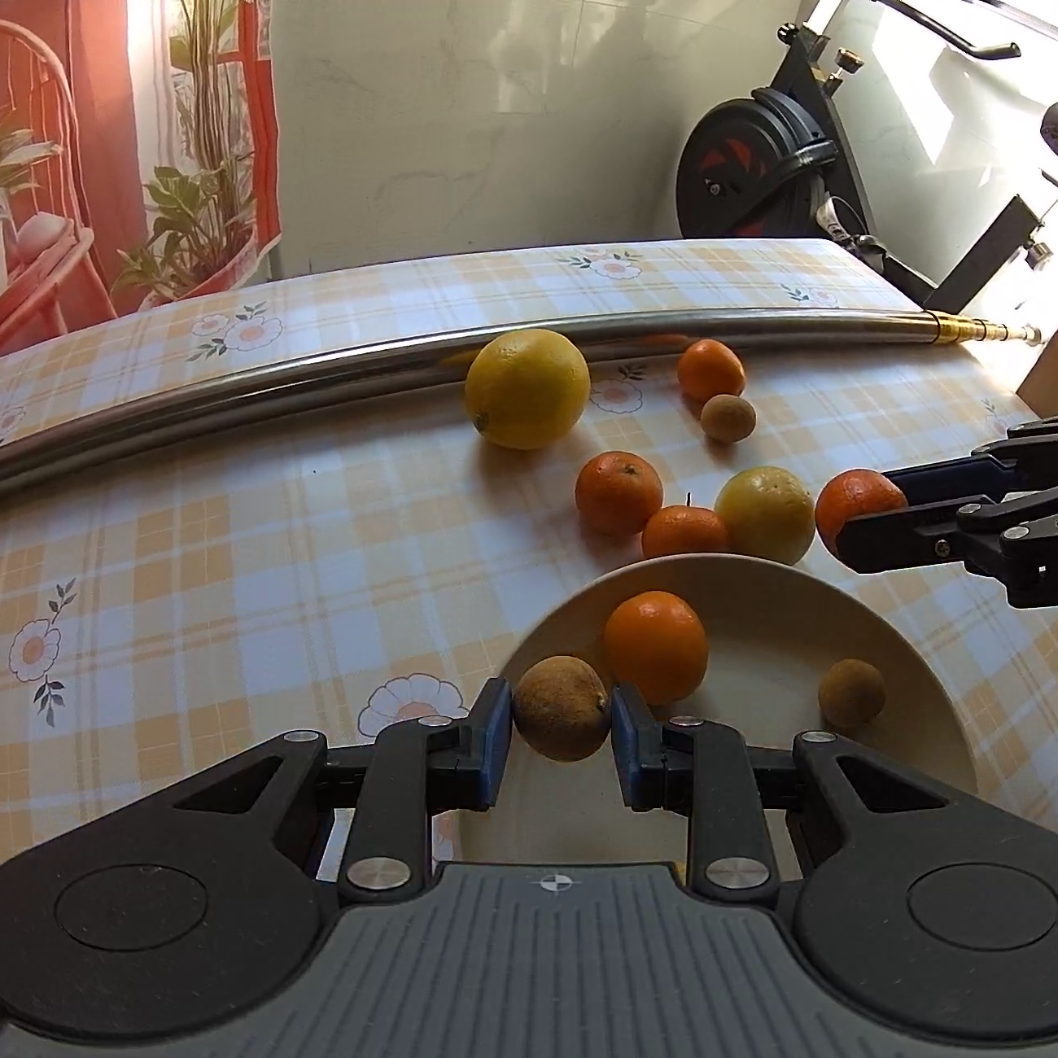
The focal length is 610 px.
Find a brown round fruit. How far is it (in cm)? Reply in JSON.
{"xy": [561, 709], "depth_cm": 13.5}
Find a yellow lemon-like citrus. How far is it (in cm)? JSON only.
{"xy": [526, 389], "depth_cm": 26.1}
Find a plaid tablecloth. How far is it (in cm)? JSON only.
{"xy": [185, 570], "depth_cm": 22.7}
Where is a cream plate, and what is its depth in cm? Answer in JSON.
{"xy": [906, 651], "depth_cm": 21.9}
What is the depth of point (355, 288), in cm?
37.8
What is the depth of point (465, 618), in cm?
23.6
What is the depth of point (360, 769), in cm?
9.0
